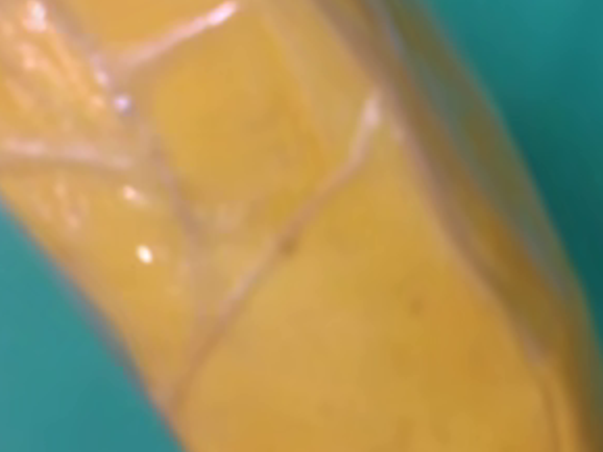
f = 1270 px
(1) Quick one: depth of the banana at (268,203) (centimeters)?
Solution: 8.5 cm.
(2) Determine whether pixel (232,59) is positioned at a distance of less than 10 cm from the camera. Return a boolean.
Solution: True
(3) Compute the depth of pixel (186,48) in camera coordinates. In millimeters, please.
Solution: 83 mm.
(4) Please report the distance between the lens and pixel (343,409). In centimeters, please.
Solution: 8.7 cm.
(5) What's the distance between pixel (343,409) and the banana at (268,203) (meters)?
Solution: 0.015 m.
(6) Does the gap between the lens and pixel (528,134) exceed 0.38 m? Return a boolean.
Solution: False
